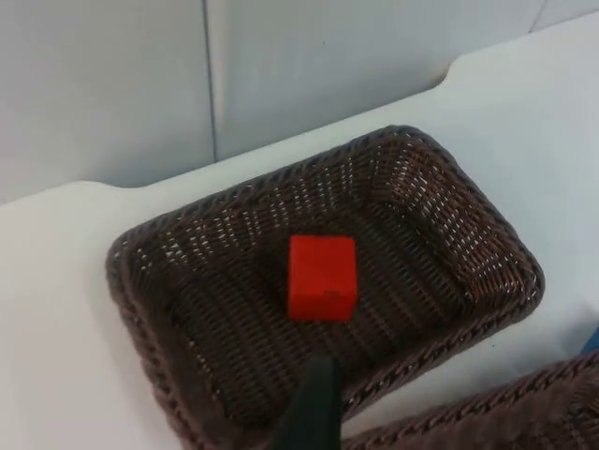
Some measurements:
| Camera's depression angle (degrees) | 59 |
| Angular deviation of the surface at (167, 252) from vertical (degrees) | 21 |
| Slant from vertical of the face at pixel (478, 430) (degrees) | 19 |
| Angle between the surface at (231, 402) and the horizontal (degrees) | 1 |
